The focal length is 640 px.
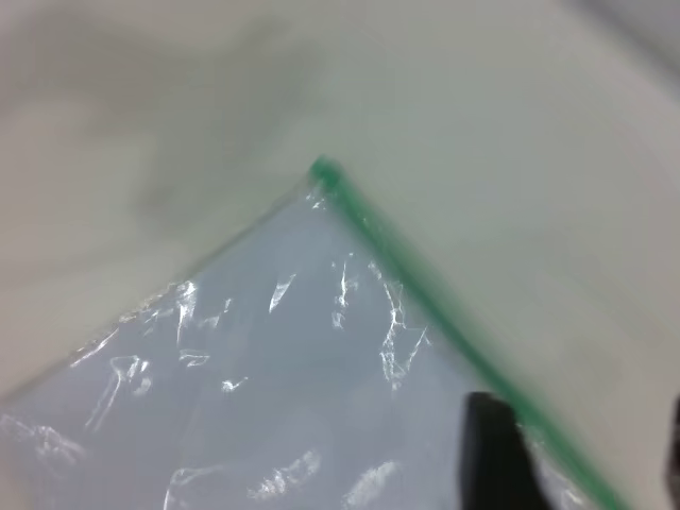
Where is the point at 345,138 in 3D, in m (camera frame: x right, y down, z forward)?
(0.007, -0.078, 0.414)

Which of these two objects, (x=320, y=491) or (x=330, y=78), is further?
(x=330, y=78)

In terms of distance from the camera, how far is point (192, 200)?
412mm

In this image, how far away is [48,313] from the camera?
392 mm

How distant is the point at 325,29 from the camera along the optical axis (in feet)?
1.471

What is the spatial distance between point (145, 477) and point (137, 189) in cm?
17.9

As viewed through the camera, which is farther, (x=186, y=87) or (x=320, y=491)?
(x=186, y=87)

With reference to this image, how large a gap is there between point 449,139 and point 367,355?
0.484 ft

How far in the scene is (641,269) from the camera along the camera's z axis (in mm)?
363

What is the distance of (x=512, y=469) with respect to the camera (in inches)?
3.78

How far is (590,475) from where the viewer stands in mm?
324

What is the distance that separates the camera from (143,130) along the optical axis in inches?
17.09

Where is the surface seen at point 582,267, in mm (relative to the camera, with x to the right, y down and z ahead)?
(140, 4, 365)

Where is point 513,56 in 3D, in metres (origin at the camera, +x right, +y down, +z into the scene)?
(0.117, -0.133, 0.425)

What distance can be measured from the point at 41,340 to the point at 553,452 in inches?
11.54

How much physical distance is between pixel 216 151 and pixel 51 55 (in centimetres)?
15.2

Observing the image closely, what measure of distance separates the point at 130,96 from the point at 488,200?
0.249 meters

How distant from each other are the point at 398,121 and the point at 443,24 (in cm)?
8.2

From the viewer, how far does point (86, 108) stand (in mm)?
444

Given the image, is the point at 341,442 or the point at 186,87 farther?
the point at 186,87

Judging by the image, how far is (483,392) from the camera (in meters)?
0.343
